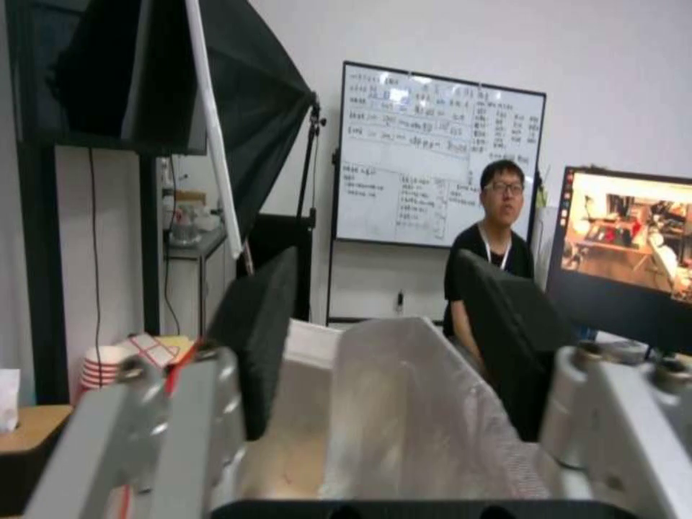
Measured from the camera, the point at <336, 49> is 2.5 m away.
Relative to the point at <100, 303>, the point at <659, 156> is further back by 1.8 m.
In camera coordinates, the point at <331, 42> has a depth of 2.5 m.
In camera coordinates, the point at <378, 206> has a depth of 2.5 m.
